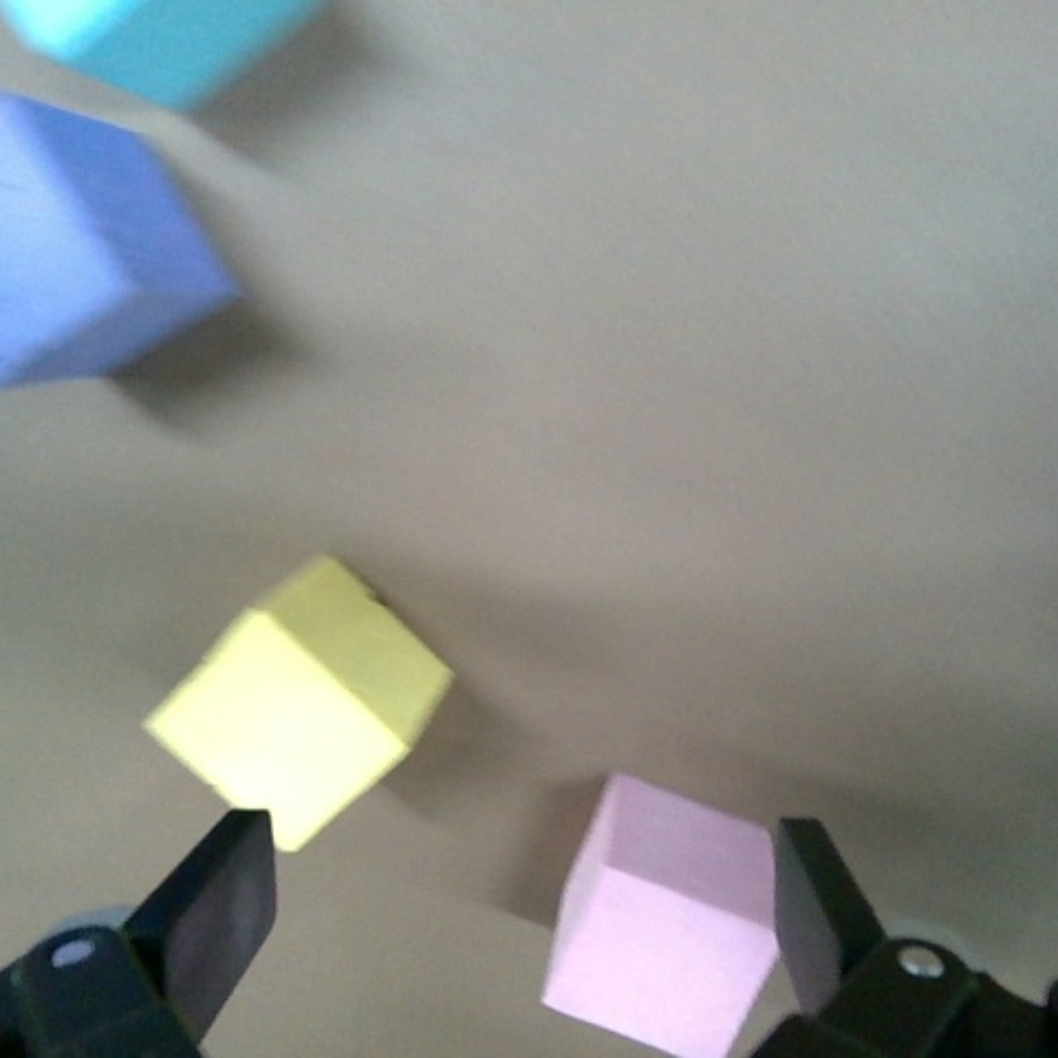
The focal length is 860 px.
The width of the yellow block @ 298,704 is 0.079 meters.
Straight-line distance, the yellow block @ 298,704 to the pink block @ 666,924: 0.131 meters.
